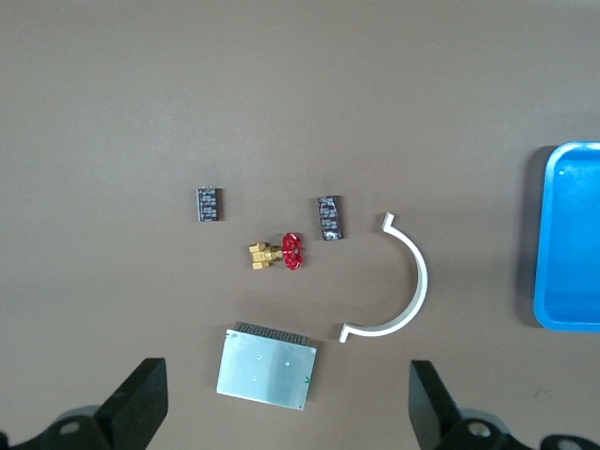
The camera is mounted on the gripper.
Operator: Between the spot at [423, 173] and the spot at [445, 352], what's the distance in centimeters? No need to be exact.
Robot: 27
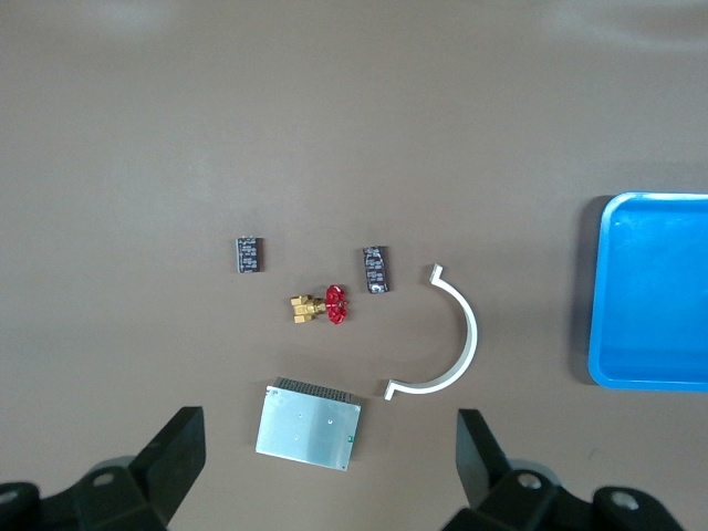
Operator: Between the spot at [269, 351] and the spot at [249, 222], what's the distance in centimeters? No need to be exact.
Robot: 18
